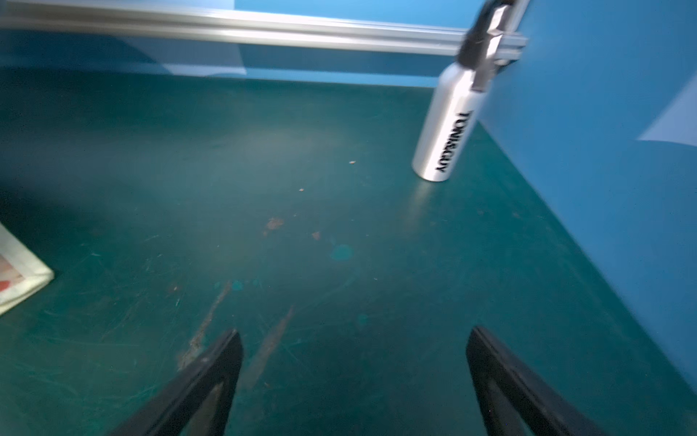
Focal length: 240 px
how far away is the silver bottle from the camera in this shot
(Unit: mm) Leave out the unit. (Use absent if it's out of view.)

258

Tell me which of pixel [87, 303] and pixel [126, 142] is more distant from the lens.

pixel [126, 142]

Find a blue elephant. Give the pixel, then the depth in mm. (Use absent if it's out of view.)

absent

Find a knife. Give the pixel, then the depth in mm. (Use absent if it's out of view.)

absent

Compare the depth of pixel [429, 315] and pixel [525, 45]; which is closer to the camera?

pixel [429, 315]

